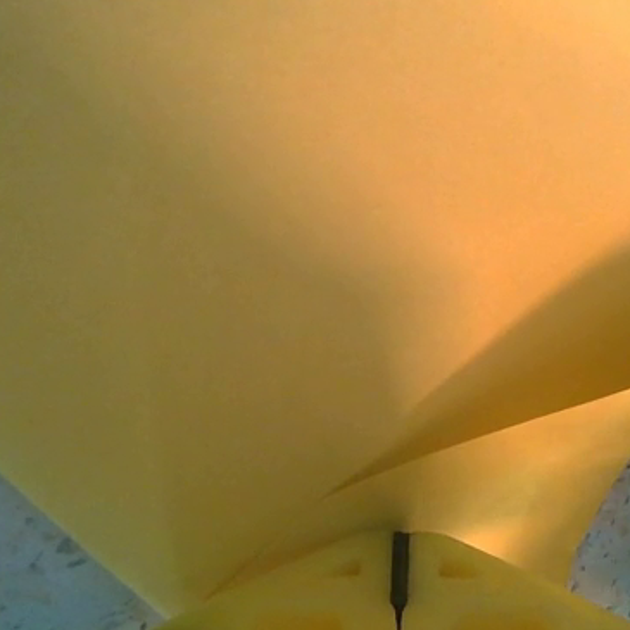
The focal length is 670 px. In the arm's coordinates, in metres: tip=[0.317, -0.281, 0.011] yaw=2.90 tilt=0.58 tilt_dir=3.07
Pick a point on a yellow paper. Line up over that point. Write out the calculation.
Yellow paper: pixel (282, 232)
Going straight down, the gripper lands at: (393, 560)
Offset right in the image ≈ -0.013 m
Offset up in the image ≈ 0.049 m
Image right, in the arm's axes = (cos(yaw), sin(yaw)) = (cos(2.90), sin(2.90)) = (-0.971, 0.239)
Image up, in the arm's axes = (-sin(yaw), cos(yaw)) = (-0.239, -0.971)
Move = offset right * image right + offset up * image up = -0.013 * (-0.971, 0.239) + 0.049 * (-0.239, -0.971) = (0.001, -0.051) m
Target = tip + move = (0.317, -0.281) + (0.001, -0.051) = (0.318, -0.332) m
Length of the move = sqrt(0.001^2 + (-0.051)^2) = 0.051 m
Already lined up (within 0.02 m)? 0.051 >= 0.02, so no
